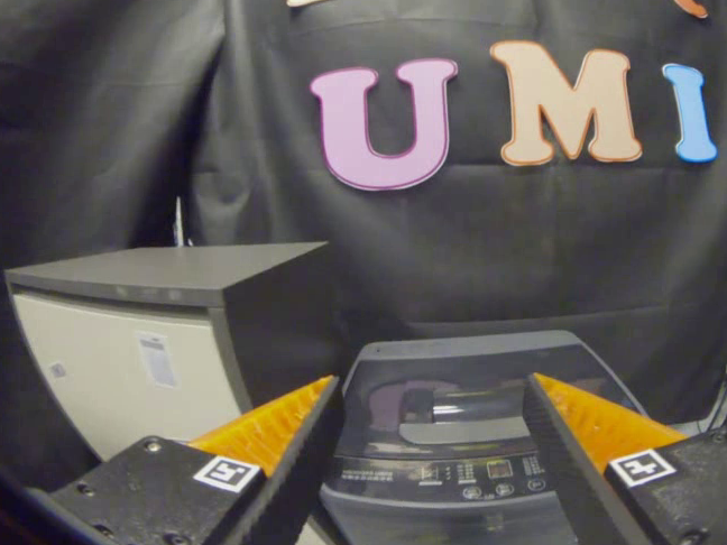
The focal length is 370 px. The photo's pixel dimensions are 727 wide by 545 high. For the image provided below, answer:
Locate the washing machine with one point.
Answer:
[451, 468]

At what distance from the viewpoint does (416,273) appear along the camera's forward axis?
0.743 meters

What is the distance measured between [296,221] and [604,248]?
66.0 cm

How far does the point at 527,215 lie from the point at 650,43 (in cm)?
62.0

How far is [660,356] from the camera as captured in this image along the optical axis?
0.675 metres

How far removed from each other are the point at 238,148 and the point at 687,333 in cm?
120.0

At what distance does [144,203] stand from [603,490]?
80.0 centimetres

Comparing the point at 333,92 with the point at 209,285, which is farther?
the point at 333,92

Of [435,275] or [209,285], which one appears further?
[435,275]

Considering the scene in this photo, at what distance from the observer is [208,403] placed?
0.839ft

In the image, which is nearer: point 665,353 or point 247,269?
point 247,269

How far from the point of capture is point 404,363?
1.766ft

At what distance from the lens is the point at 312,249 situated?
0.410 meters

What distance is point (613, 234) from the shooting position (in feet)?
2.075

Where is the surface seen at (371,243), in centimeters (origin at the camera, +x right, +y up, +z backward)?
(1.6, 6.6, -74.9)

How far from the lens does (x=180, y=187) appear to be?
0.741 m

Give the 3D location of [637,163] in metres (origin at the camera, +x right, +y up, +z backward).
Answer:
(0.570, 0.258, -0.582)

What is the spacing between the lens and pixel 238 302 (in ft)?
0.796
